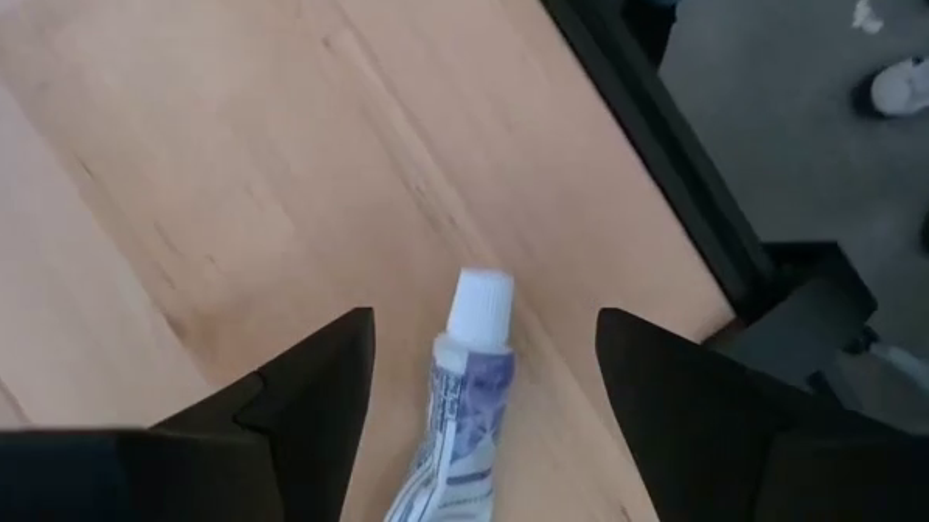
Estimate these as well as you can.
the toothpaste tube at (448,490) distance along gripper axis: 0.6 cm.
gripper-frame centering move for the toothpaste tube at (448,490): 0.9 cm left and 5.1 cm down.
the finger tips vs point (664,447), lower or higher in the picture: Higher.
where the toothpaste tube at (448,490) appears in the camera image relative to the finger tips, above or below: Below.
